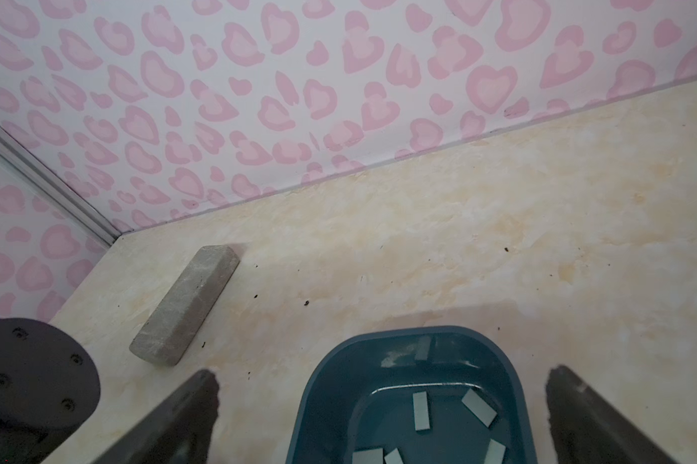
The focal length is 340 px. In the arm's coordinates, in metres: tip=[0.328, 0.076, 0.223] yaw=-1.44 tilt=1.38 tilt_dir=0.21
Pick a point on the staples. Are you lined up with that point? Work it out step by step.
Staples: at (421, 408)
Going straight down, the gripper lands: below the picture
Gap right in the picture ≈ -0.044 m
Gap up in the picture ≈ 0.073 m
Picture right, in the arm's axes = (cos(yaw), sin(yaw)) = (cos(-1.44), sin(-1.44)) = (0.130, -0.991)
Picture up, in the arm's axes = (-sin(yaw), cos(yaw)) = (0.991, 0.130)
Move = gap right × picture right + gap up × picture up = -0.044 × (0.130, -0.991) + 0.073 × (0.991, 0.130) = (0.067, 0.053) m
Target = tip + move = (0.328, 0.076) + (0.067, 0.053) = (0.395, 0.129) m
Length of the move = √(0.067² + 0.053²) = 0.085 m
Lined up (within 0.02 m)? 0.085 ≥ 0.02, so no
